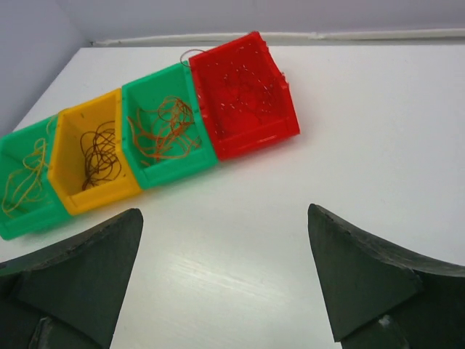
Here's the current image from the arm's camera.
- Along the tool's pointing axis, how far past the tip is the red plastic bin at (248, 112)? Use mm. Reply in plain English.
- 292 mm or so.
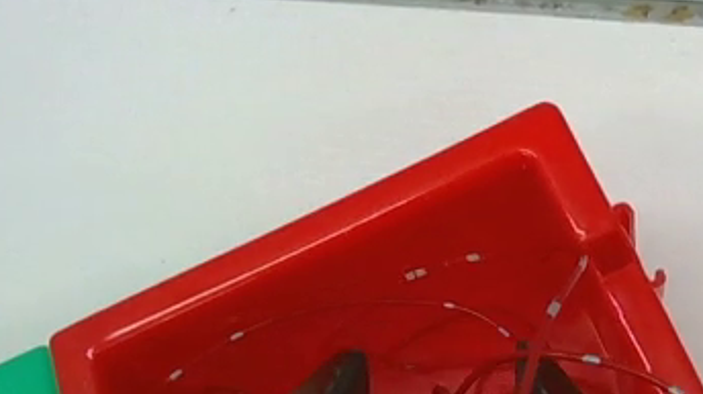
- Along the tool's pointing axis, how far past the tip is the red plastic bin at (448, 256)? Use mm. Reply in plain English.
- 35 mm or so.
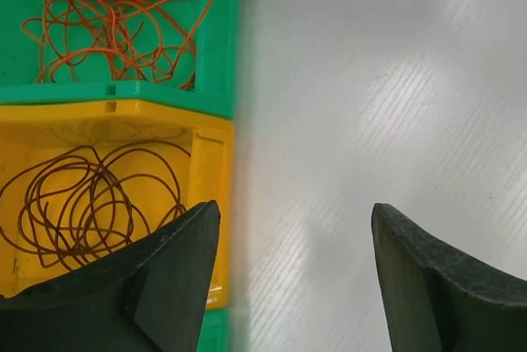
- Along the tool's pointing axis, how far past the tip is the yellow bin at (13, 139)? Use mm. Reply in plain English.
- 111 mm or so.
